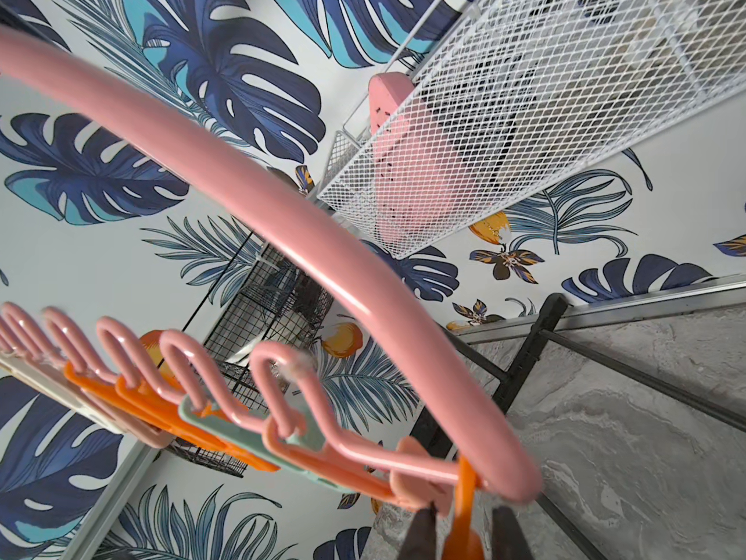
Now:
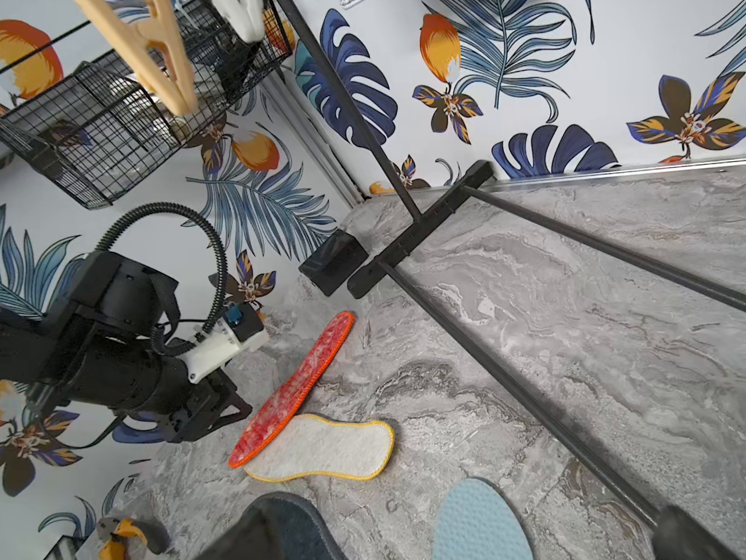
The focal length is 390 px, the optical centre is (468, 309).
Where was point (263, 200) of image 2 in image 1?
[357, 380]
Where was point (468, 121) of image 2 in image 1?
[531, 268]
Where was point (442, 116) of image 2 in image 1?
[503, 268]
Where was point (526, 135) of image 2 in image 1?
[596, 270]
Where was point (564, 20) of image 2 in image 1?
[613, 179]
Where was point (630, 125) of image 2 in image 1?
[719, 245]
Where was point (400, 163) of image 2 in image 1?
[471, 306]
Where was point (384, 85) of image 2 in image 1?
[440, 255]
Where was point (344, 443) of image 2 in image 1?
out of view
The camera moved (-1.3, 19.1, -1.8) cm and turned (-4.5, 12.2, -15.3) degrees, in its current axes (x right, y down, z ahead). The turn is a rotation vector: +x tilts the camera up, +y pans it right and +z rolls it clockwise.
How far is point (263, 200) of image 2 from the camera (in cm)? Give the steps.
In image 1: (357, 380)
Lens distortion: small, but non-square pixels can throw off triangulation
Depth ≈ 77.1 cm
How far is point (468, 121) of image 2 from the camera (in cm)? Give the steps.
In image 1: (531, 268)
Lens distortion: small, but non-square pixels can throw off triangulation
Depth ≈ 64.6 cm
